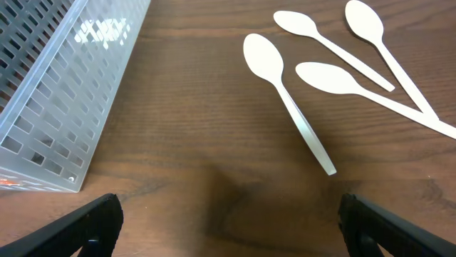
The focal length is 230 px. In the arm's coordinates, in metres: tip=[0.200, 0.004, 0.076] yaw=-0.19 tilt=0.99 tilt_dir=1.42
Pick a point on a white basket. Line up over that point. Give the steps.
White basket: pixel (68, 38)
Spot straight below the gripper: (234, 238)
Gap right in the picture ≈ -0.123 m
Gap up in the picture ≈ 0.131 m
Picture right, in the arm's axes = (cos(yaw), sin(yaw)) = (cos(-0.19), sin(-0.19)) = (0.982, -0.189)
Picture up, in the arm's axes = (-sin(yaw), cos(yaw)) = (0.189, 0.982)
Move = gap right × picture right + gap up × picture up = -0.123 × (0.982, -0.189) + 0.131 × (0.189, 0.982) = (-0.096, 0.152) m
Target = tip + move = (0.200, 0.004) + (-0.096, 0.152) = (0.104, 0.156) m
Distance to move = √((-0.096)² + 0.152²) = 0.180 m
Lined up before the move (within 0.02 m)? 0.180 ≥ 0.02, so no
